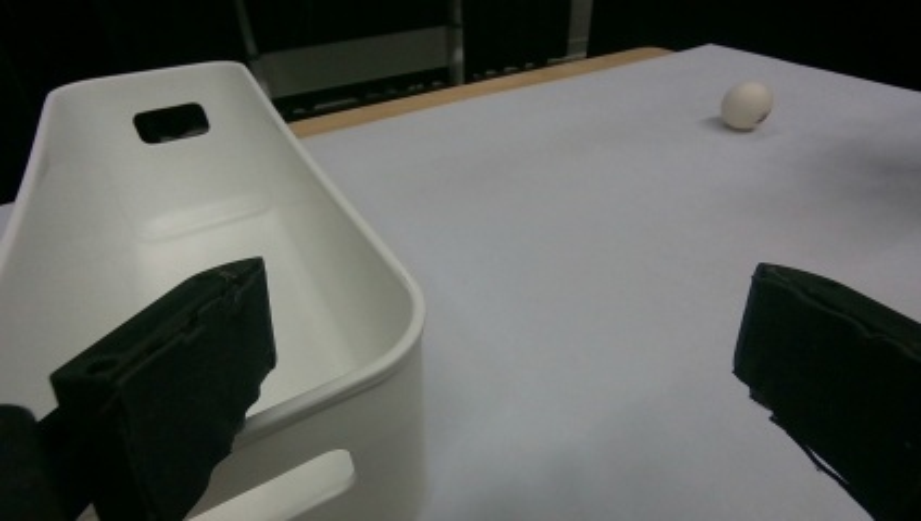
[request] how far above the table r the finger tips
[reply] 9.8 cm.
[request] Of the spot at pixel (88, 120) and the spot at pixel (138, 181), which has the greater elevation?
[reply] The spot at pixel (88, 120).
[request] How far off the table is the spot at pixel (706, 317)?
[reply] 0.0 cm.
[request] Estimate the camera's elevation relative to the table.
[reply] 17.4 cm.
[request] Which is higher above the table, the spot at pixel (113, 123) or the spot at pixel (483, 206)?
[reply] The spot at pixel (113, 123).
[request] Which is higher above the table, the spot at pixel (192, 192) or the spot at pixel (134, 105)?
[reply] The spot at pixel (134, 105).
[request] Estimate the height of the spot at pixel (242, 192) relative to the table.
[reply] 1.5 cm.
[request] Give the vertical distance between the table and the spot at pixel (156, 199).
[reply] 2.4 cm.
